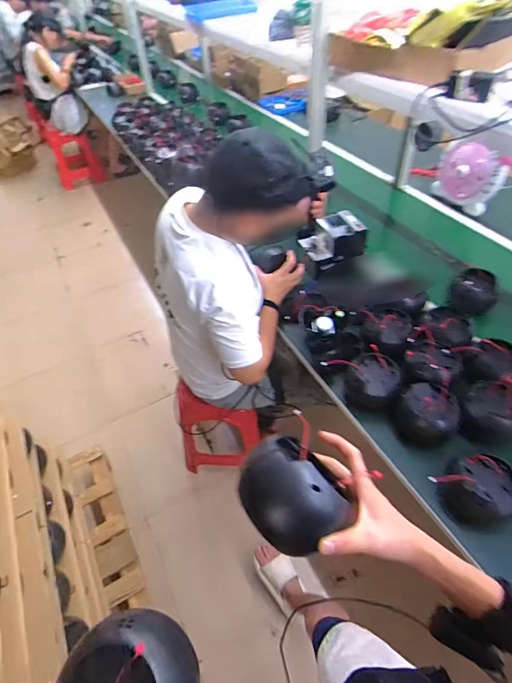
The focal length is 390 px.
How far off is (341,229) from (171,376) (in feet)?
3.491

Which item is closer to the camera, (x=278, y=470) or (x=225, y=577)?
(x=278, y=470)

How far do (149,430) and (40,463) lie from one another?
526 mm

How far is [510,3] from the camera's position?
0.849m

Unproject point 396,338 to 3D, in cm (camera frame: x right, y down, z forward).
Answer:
(35.4, -0.8, 97.9)

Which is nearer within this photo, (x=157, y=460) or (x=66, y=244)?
(x=157, y=460)

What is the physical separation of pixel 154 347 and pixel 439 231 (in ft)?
4.662

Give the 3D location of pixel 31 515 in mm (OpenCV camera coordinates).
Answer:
(-568, 438, 982)

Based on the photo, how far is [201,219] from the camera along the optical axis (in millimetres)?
933

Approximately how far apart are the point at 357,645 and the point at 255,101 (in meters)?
2.455

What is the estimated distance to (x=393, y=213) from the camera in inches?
63.78

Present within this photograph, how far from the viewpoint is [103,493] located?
1471 mm

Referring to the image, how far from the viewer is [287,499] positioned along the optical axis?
1.333ft

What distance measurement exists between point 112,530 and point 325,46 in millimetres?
1641

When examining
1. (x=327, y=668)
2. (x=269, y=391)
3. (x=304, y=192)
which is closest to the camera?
(x=327, y=668)

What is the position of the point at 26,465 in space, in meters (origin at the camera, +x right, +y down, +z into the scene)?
(-0.642, 0.347, 1.087)

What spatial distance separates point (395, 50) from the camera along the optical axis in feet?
3.145

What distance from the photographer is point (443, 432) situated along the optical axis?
779 mm

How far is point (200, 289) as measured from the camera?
876 millimetres

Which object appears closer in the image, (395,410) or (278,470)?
(278,470)

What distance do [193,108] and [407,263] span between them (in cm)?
144.7

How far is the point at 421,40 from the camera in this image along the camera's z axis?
890 millimetres

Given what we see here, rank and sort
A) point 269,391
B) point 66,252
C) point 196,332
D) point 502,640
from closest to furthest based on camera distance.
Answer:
point 502,640, point 196,332, point 269,391, point 66,252
